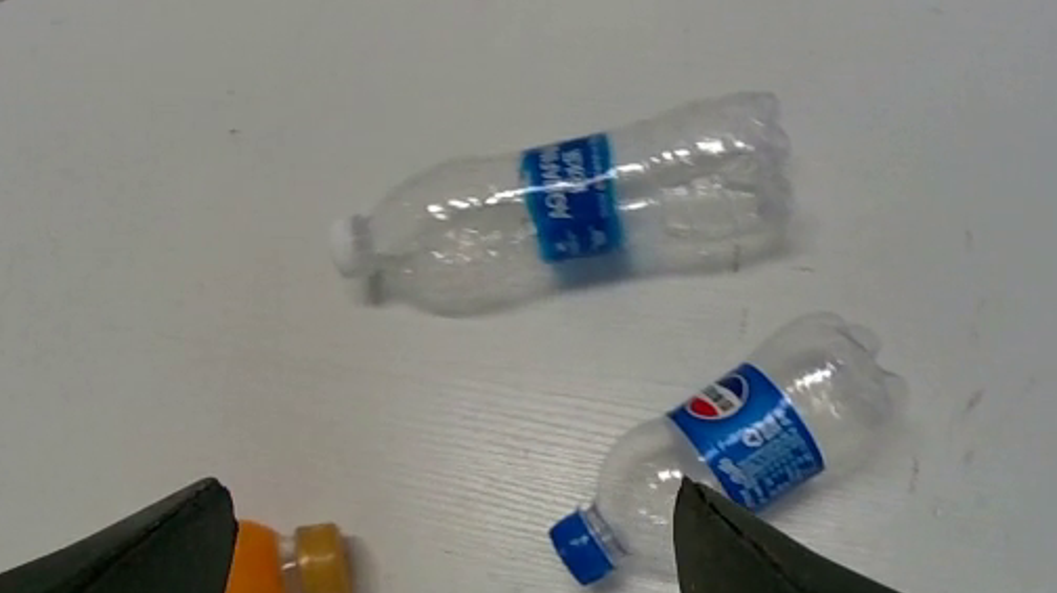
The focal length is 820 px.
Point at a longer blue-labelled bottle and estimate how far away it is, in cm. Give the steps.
Pixel: (571, 210)
Edge pixels: (334, 260), (782, 171)
Apparent size = √((782 − 334)² + (260 − 171)²) = 457 px
Actual size ≈ 22.1 cm
Distance = focal length × actual size ÷ apparent size = 820 × 22.1 ÷ 457 = 39.7 cm
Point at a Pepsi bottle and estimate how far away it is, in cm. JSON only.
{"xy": [749, 436], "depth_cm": 32.5}
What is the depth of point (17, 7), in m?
0.602
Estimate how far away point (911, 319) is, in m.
0.378
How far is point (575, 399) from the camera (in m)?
0.409
